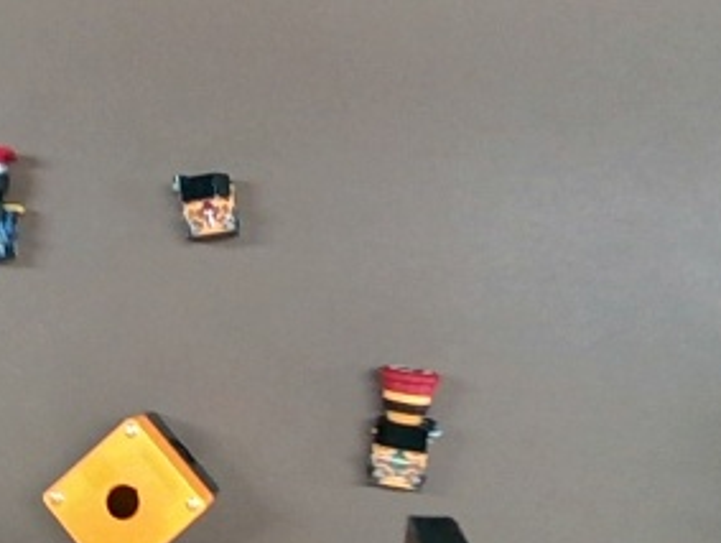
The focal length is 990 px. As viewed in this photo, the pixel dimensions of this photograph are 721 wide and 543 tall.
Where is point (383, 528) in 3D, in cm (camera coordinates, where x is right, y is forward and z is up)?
(1.2, 66.1, -16.6)

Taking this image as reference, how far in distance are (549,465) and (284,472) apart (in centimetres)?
16.9

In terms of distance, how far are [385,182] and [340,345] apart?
11.3cm

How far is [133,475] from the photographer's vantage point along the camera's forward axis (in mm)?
601

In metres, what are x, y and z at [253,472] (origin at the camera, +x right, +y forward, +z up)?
(-0.073, 0.664, -0.133)

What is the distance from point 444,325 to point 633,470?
0.477 feet

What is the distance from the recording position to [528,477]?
663 millimetres

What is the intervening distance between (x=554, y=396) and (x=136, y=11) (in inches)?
15.18

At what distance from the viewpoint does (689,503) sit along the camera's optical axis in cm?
66.2

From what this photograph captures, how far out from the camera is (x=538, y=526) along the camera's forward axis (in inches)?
26.02

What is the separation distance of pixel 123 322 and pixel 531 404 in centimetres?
27.4

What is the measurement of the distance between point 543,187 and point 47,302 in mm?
346

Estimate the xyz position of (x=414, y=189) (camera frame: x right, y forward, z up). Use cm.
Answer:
(3.4, 67.4, 5.5)

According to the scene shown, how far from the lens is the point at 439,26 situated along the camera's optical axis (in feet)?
2.230

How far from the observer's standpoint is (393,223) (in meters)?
0.673

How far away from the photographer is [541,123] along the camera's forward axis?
0.676m

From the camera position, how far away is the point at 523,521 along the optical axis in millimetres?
661

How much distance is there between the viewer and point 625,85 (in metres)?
0.677
